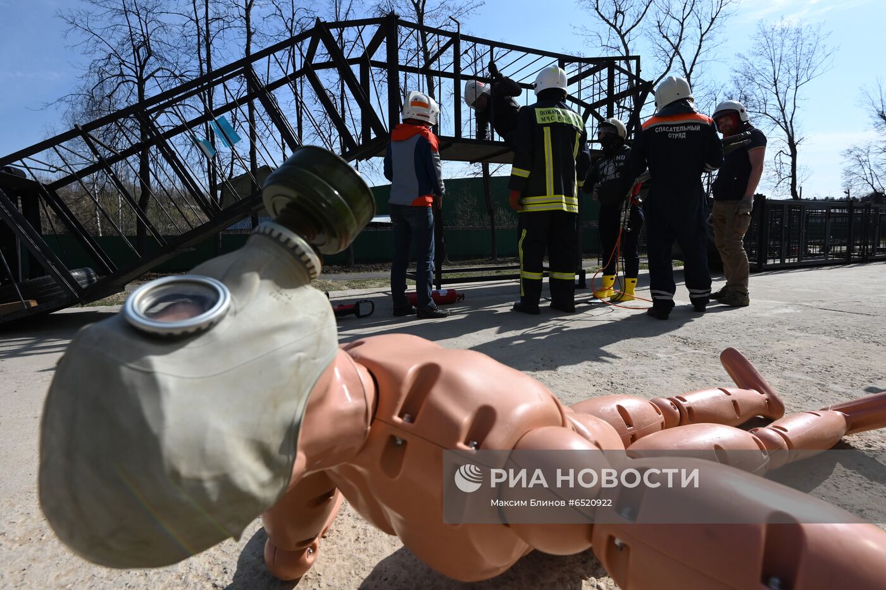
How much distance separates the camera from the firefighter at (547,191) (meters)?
Around 4.074m.

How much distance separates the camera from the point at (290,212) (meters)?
Around 1.272m.

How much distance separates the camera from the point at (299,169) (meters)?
Around 1.251m.

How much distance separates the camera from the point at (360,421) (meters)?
Around 1.297m.

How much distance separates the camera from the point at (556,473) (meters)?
Around 1.247m.

